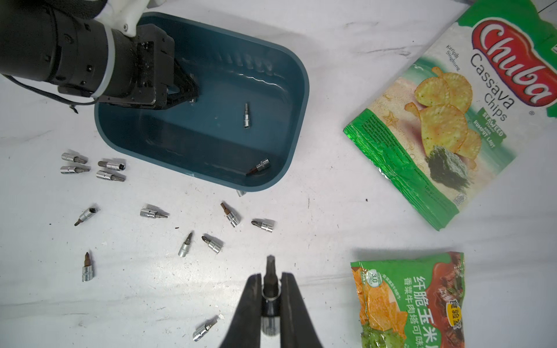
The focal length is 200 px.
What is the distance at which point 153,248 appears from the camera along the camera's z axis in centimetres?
28.8

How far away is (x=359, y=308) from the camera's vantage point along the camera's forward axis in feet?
0.910

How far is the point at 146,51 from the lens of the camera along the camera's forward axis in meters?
0.174

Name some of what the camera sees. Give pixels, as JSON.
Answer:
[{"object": "storage box", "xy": [296, 121]}]

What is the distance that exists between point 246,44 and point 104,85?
15.4 centimetres

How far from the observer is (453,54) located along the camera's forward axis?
27.0cm

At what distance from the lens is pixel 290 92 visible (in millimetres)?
286

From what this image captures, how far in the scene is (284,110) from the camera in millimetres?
289

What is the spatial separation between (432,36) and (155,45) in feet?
1.224

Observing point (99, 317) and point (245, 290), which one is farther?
point (99, 317)

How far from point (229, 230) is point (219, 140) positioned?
0.412 ft

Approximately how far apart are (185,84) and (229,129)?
0.080 m

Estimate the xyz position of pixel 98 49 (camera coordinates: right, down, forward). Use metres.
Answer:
(-0.134, -0.090, 0.149)

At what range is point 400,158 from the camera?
27.2cm

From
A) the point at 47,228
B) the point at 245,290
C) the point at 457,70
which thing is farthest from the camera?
the point at 47,228

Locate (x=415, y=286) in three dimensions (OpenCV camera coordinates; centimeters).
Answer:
(18.8, 13.7, 25.5)

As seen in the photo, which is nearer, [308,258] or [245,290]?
[245,290]

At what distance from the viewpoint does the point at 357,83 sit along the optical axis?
29.0 cm
